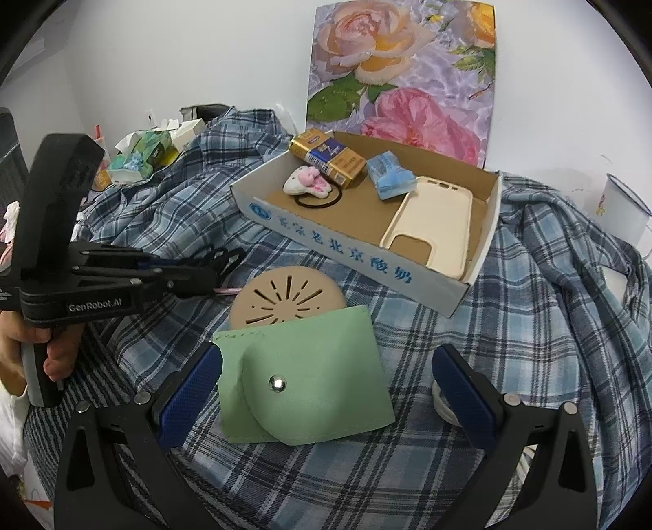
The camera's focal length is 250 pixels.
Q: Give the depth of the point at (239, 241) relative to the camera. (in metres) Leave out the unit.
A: 0.241
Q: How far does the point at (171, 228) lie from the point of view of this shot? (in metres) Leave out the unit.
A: 0.282
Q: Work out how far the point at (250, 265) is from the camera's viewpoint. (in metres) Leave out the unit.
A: 0.215
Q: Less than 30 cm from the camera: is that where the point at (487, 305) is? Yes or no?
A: yes
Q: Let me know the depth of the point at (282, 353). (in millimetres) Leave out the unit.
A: 130
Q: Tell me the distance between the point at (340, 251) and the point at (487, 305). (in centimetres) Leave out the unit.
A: 12.3
